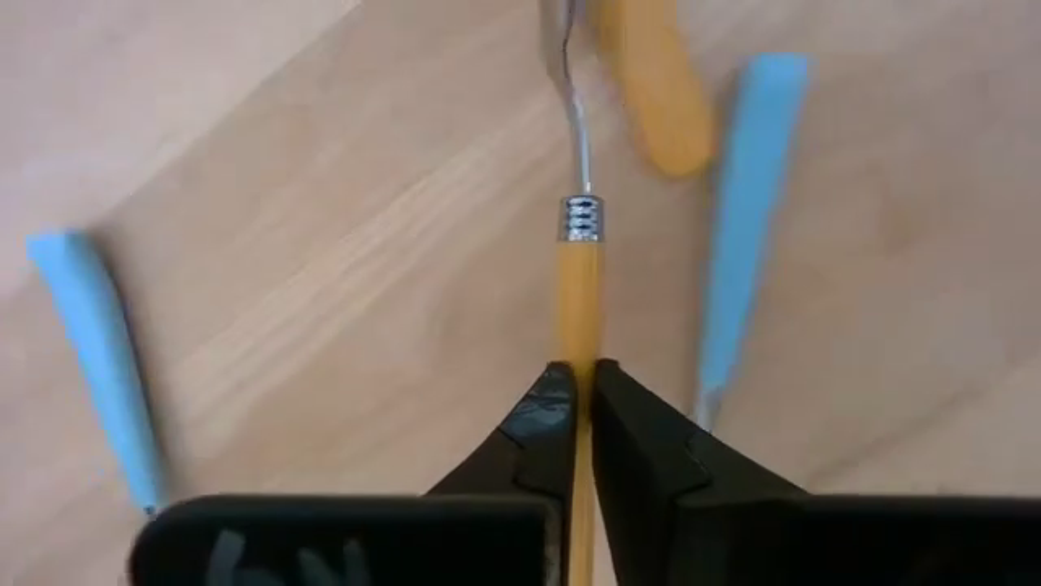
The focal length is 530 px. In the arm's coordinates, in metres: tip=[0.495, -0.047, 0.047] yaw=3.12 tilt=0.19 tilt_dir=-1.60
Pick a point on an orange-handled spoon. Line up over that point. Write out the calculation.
Orange-handled spoon: pixel (576, 310)
Where the gripper would land: (560, 338)
Gap right in the image ≈ 0.000 m
Gap up in the image ≈ 0.018 m
Image right, in the arm's axes = (cos(yaw), sin(yaw)) = (cos(3.12), sin(3.12)) = (-1.000, 0.022)
Image up, in the arm's axes = (-sin(yaw), cos(yaw)) = (-0.022, -1.000)
Move = gap right × image right + gap up × image up = 0.000 × (-1.000, 0.022) + 0.018 × (-0.022, -1.000) = (0.000, -0.018) m
Target = tip + move = (0.495, -0.047) + (0.000, -0.018) = (0.495, -0.065) m
Distance to move = √(0.000² + (-0.018)²) = 0.018 m
Lined up before moving (within 0.02 m)? 0.018 < 0.02, so yes
